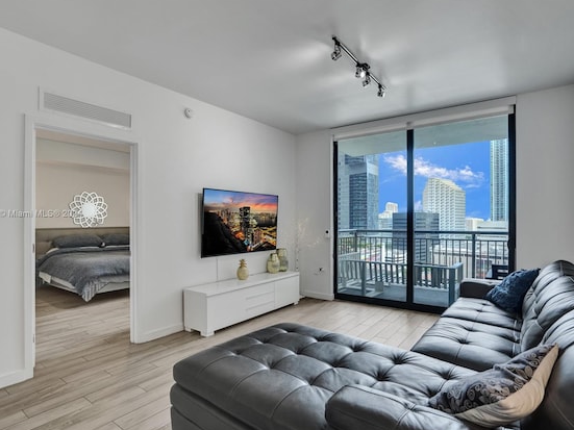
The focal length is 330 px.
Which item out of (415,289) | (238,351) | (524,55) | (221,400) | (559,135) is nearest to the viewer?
(221,400)

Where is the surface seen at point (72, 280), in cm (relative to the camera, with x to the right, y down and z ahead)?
(-314, 96, 482)

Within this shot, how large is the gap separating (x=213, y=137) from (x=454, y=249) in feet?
11.3

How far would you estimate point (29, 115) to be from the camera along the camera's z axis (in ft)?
8.37

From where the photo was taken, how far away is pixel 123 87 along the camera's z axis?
10.3ft

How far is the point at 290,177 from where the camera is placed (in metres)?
5.40

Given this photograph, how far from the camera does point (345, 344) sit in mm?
1991

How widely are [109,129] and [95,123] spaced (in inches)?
5.1

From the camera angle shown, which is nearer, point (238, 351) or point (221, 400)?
point (221, 400)

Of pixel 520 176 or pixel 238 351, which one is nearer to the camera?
pixel 238 351

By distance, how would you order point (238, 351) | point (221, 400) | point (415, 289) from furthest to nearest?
point (415, 289) → point (238, 351) → point (221, 400)

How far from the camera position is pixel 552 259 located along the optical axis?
11.7ft

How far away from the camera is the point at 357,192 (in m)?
5.11

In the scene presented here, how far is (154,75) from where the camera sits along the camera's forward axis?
3191 mm

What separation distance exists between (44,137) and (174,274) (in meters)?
3.69

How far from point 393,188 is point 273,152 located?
1834 millimetres

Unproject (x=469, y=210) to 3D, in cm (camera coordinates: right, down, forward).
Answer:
(231, -5, 426)

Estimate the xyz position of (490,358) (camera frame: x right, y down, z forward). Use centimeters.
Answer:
(109, 77, 180)

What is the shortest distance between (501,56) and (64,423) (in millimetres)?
4186

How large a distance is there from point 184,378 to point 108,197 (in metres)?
6.18

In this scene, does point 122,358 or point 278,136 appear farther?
point 278,136

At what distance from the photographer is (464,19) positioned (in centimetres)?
231

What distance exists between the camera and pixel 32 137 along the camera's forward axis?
2588 mm
